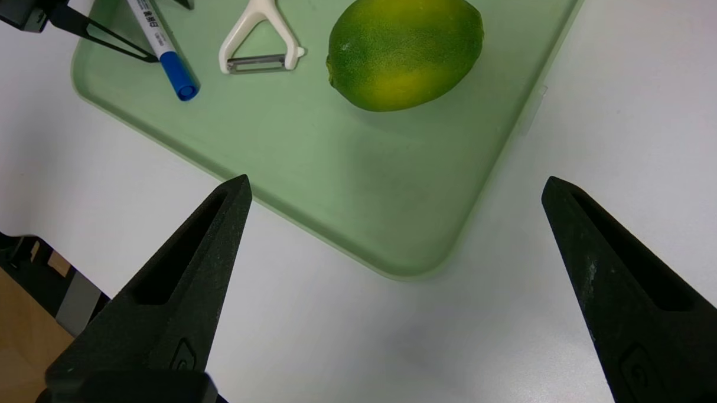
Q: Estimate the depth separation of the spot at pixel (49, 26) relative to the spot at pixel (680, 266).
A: by 200 millimetres
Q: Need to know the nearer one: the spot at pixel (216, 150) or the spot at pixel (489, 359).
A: The spot at pixel (489, 359) sits closer.
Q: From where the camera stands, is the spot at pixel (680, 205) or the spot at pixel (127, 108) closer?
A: It's the spot at pixel (680, 205).
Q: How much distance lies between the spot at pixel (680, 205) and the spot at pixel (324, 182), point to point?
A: That's roughly 199 millimetres.
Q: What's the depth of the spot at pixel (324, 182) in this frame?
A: 261 millimetres.
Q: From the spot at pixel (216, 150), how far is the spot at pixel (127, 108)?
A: Straight line: 108 millimetres.
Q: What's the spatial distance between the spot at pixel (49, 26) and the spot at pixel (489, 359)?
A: Looks like 500 millimetres.
